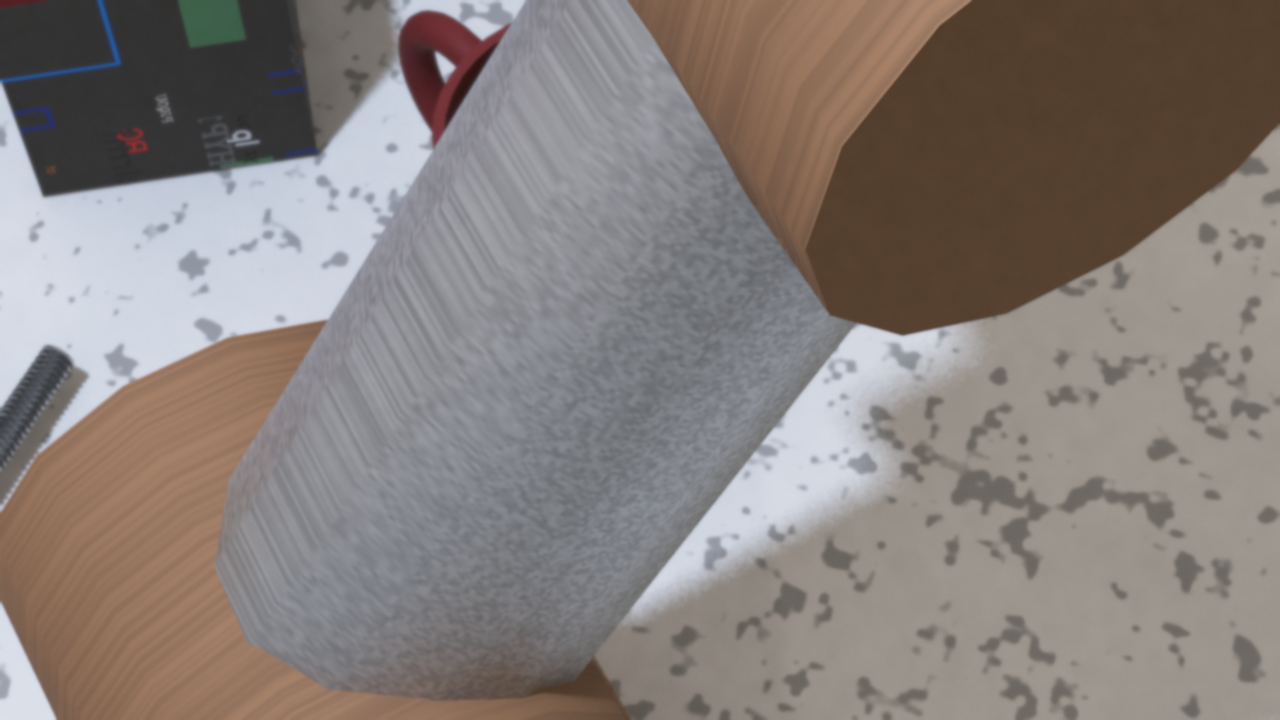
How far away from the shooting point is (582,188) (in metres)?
0.411

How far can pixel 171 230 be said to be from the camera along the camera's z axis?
2.470ft

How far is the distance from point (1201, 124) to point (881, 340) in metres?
0.331

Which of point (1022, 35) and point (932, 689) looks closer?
point (1022, 35)

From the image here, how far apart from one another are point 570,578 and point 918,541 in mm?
256

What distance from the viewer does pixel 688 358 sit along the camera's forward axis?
42.2cm

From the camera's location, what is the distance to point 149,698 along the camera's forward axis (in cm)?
48.8

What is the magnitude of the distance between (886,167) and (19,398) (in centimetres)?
39.7

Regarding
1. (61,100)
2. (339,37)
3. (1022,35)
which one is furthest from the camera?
(339,37)

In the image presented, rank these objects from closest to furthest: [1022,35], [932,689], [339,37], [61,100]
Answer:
[1022,35]
[932,689]
[61,100]
[339,37]

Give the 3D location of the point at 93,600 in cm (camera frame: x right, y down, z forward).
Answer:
(-10.1, 4.5, 50.0)

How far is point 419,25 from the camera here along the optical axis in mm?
701

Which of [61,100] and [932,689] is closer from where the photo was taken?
[932,689]

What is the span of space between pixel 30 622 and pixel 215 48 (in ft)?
0.781

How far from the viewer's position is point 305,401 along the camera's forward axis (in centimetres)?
46.9

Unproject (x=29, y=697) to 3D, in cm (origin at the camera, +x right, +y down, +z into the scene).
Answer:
(-15.4, 8.5, 68.1)

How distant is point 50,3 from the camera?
689 millimetres

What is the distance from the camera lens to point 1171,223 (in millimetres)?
749

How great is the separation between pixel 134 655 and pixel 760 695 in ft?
0.742

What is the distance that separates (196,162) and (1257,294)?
0.297 metres

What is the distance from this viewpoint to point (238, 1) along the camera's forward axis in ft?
2.300

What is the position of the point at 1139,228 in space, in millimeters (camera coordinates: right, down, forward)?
(78, -21, 420)
